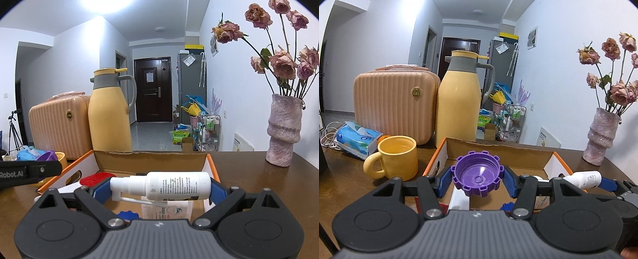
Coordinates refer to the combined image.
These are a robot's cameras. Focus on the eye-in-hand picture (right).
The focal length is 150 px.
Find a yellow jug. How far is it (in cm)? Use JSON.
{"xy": [458, 99], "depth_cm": 40.9}
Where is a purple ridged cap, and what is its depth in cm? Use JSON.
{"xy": [477, 174], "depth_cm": 15.2}
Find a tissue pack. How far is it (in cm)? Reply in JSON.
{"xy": [357, 139], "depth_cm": 30.9}
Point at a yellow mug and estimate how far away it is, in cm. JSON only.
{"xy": [396, 157], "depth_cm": 27.4}
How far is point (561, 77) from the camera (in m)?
1.166
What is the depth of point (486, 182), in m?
0.145
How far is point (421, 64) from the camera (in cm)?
296.2
